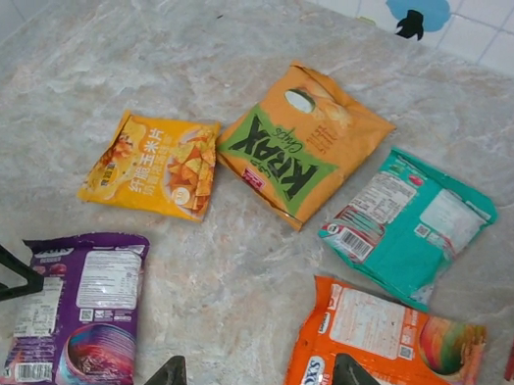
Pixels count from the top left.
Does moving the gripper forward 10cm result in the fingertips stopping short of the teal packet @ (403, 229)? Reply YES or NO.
YES
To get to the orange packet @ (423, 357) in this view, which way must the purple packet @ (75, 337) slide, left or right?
Right
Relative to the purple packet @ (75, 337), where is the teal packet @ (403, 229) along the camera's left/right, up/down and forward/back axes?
Right 32.6cm, up 10.4cm, forward 2.6cm
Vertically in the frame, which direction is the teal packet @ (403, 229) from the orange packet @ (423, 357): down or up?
Up
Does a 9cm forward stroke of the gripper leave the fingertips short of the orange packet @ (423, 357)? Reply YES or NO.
YES
